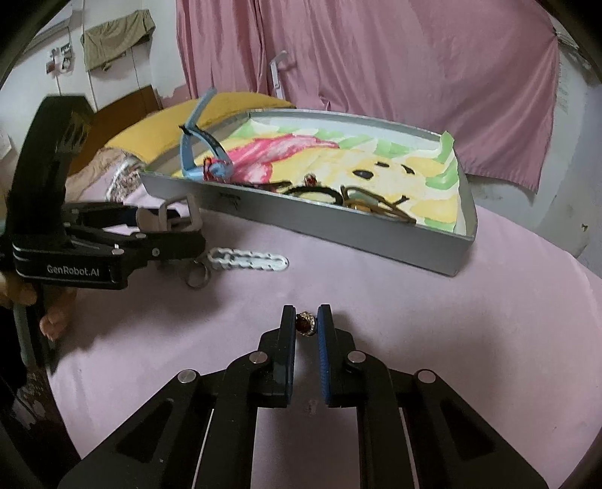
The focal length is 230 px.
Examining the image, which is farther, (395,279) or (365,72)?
(365,72)

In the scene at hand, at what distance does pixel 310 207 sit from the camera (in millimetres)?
150

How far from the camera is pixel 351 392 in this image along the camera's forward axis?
62 mm

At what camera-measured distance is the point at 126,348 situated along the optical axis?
0.398 feet

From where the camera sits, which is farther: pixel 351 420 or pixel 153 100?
pixel 153 100

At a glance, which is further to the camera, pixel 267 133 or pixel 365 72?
pixel 365 72

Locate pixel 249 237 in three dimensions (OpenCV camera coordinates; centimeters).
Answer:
(-4.3, -1.3, 18.3)

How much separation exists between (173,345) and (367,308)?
12.8 centimetres

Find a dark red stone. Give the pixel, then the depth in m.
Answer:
(306, 322), 0.124 m

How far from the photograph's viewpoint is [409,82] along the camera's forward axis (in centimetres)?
80.4

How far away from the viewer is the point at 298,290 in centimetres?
14.9

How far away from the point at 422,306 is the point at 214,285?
5.64 inches

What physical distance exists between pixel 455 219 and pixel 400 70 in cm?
110.8

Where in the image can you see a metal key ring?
(196, 273)

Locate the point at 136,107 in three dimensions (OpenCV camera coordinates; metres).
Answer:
(-1.724, -1.519, 1.558)

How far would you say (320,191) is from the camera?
0.211 meters

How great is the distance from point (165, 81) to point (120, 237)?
8.512 feet

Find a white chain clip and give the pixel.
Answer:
(248, 260)

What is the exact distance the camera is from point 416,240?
134mm

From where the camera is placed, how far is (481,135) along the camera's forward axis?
0.771 metres
